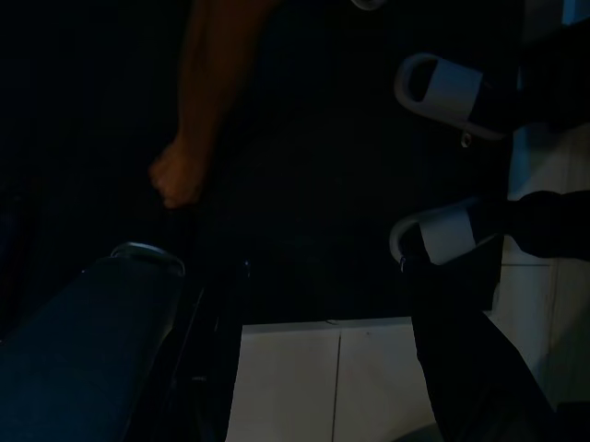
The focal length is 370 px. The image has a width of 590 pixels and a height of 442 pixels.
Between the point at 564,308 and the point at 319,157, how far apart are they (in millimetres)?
738

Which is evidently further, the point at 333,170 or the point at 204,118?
the point at 333,170

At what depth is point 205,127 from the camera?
452 millimetres

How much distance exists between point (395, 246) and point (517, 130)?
0.390m

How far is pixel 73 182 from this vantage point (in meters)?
0.575

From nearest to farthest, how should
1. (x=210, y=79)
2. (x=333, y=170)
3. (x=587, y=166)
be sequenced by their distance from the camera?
1. (x=210, y=79)
2. (x=333, y=170)
3. (x=587, y=166)

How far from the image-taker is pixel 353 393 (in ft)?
2.437

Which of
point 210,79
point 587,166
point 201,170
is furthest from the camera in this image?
point 587,166

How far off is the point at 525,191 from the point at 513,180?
4.1 centimetres

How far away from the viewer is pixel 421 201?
2.391ft

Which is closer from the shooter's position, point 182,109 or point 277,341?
point 182,109

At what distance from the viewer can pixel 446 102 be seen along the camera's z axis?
0.680 m

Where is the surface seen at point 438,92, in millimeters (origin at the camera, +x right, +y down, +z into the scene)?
(259, -225, 674)

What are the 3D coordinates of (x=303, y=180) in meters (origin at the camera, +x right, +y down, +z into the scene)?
(0.014, -0.062, 0.665)

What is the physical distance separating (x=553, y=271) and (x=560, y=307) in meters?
0.096

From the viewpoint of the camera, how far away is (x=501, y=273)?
0.831 meters

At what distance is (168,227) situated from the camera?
1.961 feet

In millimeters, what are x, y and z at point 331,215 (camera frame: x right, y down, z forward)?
(65, -1, 684)

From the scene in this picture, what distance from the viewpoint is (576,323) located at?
913 millimetres

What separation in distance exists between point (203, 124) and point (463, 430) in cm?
43.0

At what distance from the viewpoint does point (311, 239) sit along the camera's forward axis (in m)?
0.678

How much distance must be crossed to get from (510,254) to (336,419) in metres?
0.526

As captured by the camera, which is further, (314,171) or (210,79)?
(314,171)
